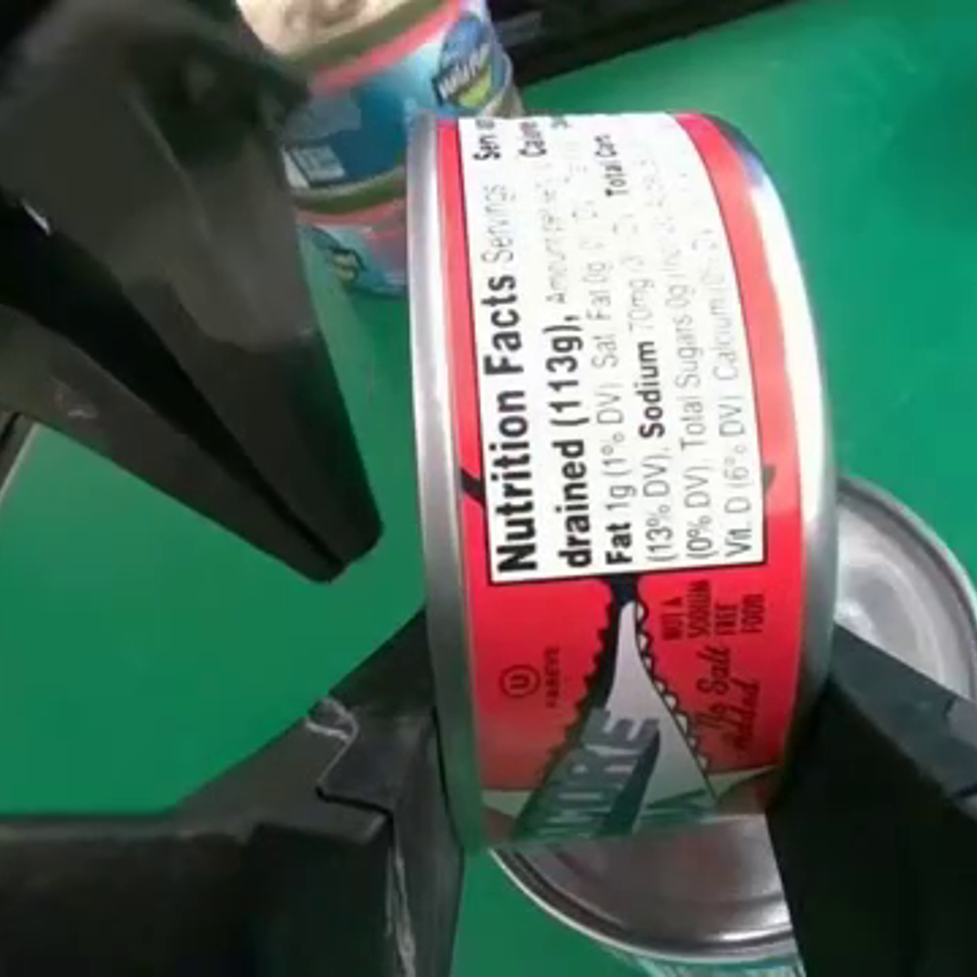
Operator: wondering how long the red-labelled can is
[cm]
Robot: 6.8 centimeters
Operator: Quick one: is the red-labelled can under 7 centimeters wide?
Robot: yes
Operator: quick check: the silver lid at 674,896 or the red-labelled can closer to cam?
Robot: the red-labelled can
